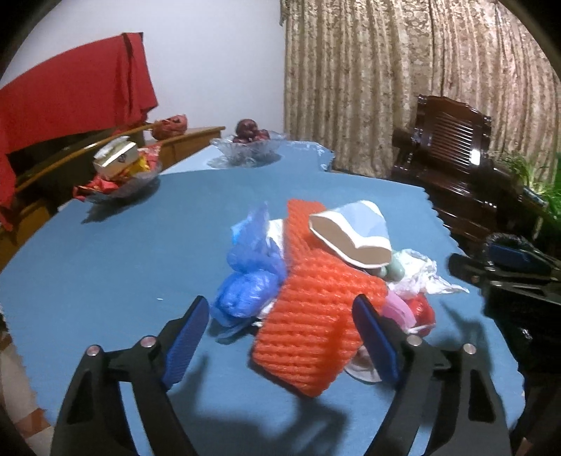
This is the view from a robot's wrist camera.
farther of the crumpled blue plastic bag at x=245, y=281 and the blue tablecloth at x=123, y=253 = The blue tablecloth
the crushed blue-and-white paper cup at x=354, y=232 depth value = 19.3 cm
the red wad at x=423, y=309 distance from lens = 16.1 cm
